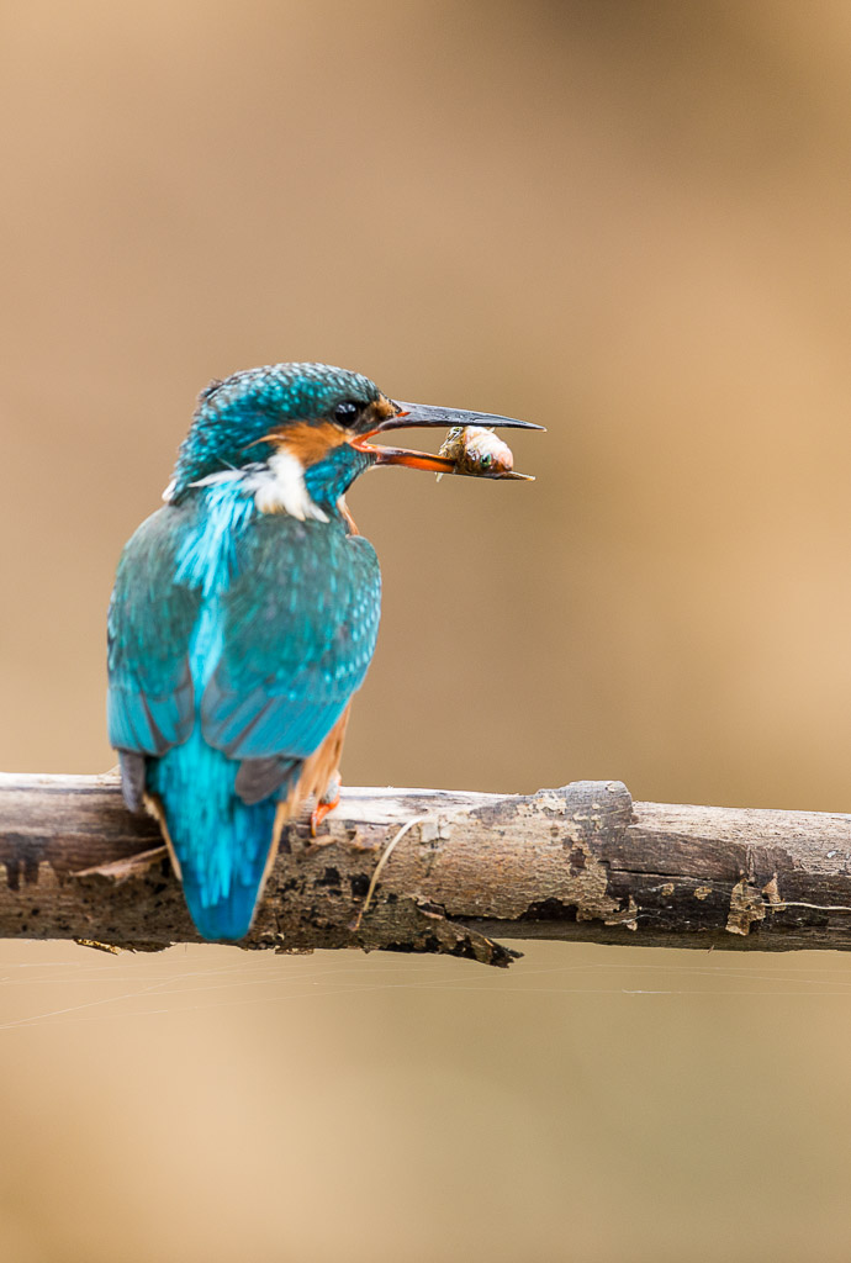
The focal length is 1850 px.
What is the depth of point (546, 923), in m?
0.39
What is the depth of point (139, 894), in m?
0.38
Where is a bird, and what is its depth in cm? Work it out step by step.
Pixel: (254, 622)
Edges: (199, 930), (315, 364)
Apparent span = √((315 − 199)² + (930 − 364)²) = 578 px
Actual span ≈ 12.0 cm
Depth = focal length × actual span / apparent span = 1850 × 12.0 / 578 = 38.4 cm
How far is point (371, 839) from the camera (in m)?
0.39
